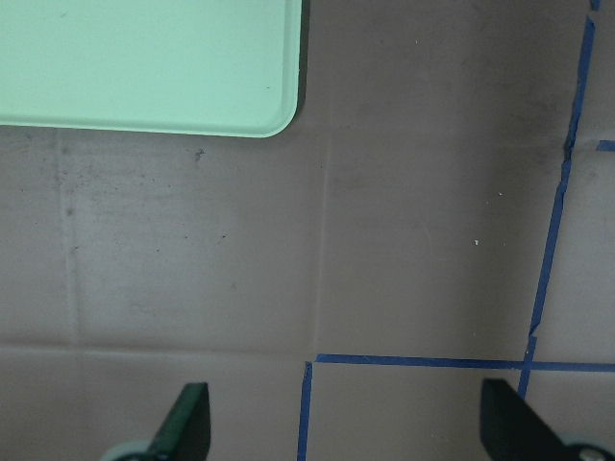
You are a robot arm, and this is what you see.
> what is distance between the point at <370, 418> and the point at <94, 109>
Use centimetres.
42.0 centimetres
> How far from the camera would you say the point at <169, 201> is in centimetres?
42.7 centimetres
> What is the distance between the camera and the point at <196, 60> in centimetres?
39.9 centimetres
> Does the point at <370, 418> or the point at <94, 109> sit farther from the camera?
the point at <370, 418>
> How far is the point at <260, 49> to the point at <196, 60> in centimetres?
5.9 centimetres
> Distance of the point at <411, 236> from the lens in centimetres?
44.4 centimetres
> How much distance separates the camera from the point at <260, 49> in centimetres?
40.0 centimetres
